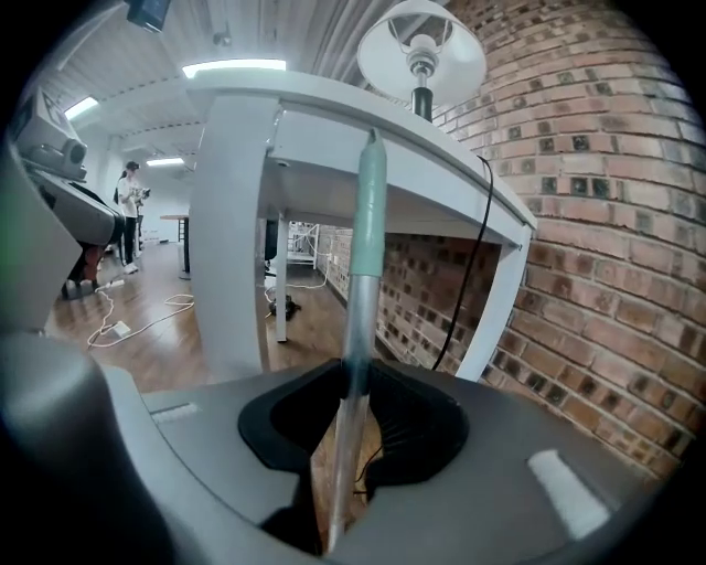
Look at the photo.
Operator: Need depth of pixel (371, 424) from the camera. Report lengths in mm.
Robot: 495
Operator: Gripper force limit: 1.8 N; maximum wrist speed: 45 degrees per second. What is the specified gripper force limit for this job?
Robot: The gripper force limit is 1.8 N.
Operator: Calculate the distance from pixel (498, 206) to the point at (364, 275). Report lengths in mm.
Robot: 258
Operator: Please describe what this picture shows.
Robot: A gripper holds a pole with a coloured end in front of a table with a lamp on it, beside a brick wall, while a person stands in the background.
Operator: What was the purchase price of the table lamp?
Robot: The photo cannot show that.
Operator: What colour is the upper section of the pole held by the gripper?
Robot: The upper section of the pole is green.
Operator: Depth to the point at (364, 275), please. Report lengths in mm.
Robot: 102
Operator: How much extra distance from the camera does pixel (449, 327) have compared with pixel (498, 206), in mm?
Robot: 337
